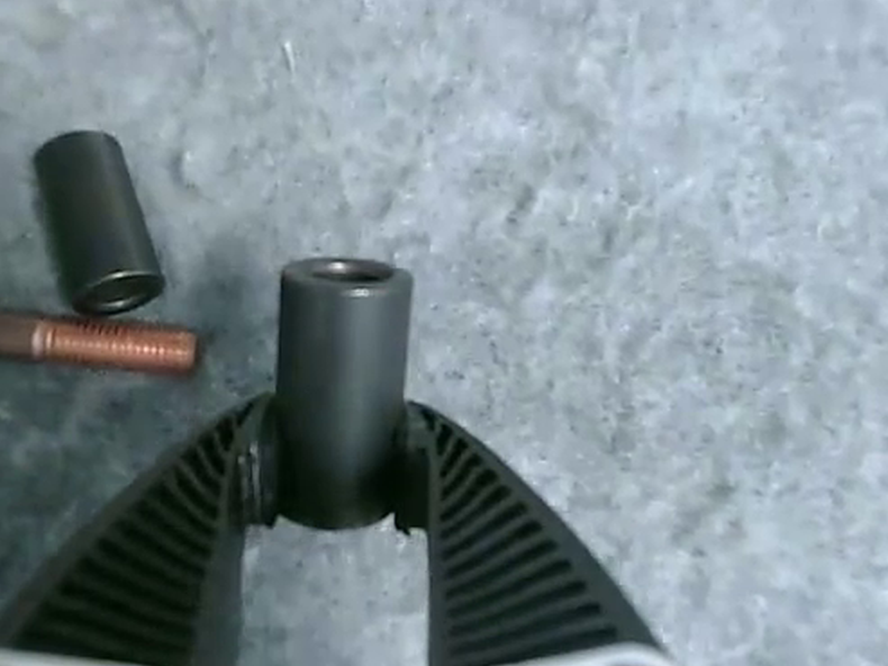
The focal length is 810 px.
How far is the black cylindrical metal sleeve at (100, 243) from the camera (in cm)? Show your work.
Physical size ≈ 3.8 cm
Endpoints: (64, 136), (123, 312)
Size in pixels = √((123 − 64)² + (312 − 136)²) = 186 px
Distance = focal length × physical size ÷ size in pixels = 810 × 3.8 ÷ 186 = 16.5 cm
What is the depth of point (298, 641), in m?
0.142
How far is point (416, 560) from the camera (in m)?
0.146
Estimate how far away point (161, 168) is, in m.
0.176
